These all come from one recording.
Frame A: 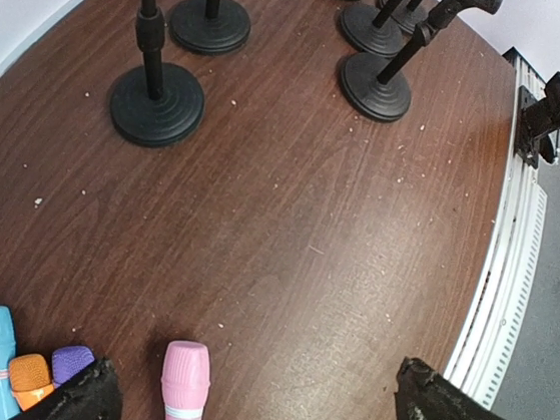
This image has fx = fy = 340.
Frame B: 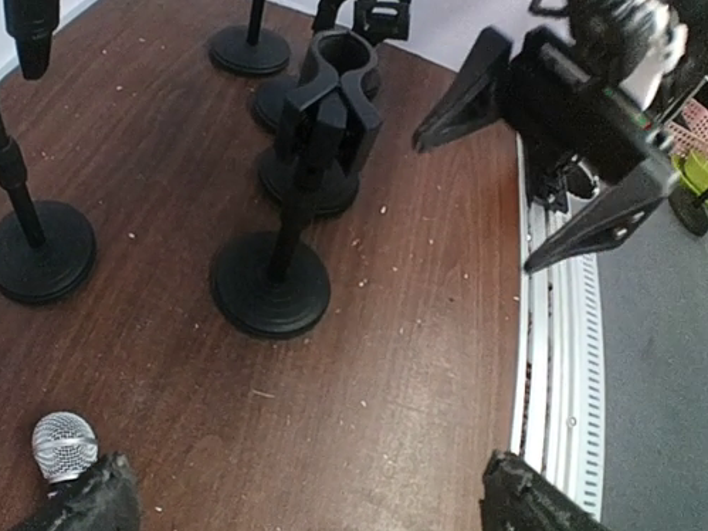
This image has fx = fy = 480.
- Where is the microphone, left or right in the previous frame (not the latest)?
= left
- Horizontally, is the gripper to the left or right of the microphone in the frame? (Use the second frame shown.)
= right
